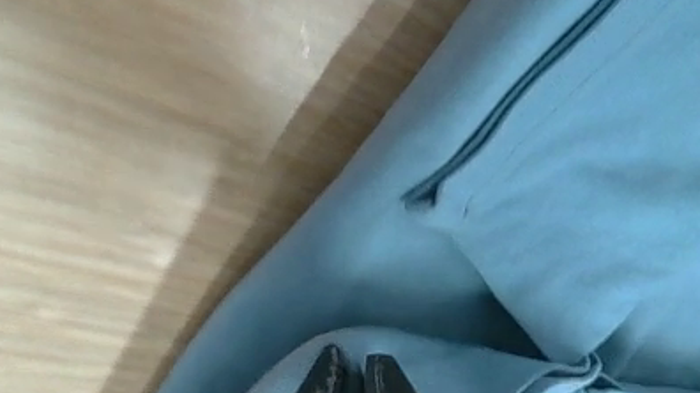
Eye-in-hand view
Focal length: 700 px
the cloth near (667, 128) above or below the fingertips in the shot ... above
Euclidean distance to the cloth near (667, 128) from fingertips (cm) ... 10.5
